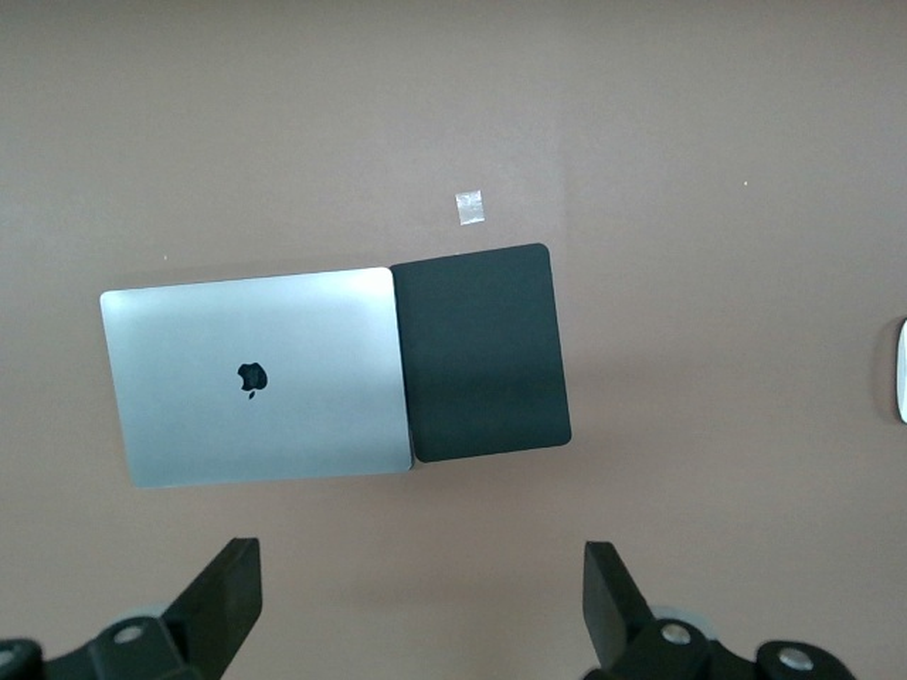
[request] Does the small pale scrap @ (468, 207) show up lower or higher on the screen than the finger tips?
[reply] higher
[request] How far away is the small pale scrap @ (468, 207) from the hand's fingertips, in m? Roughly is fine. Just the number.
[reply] 0.42
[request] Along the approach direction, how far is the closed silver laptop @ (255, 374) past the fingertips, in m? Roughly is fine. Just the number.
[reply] 0.39
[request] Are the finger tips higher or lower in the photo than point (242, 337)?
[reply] lower
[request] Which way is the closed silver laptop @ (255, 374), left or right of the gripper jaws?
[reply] left
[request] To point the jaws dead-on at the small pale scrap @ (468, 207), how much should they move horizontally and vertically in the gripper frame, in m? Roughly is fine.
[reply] right: 0.02 / up: 0.16
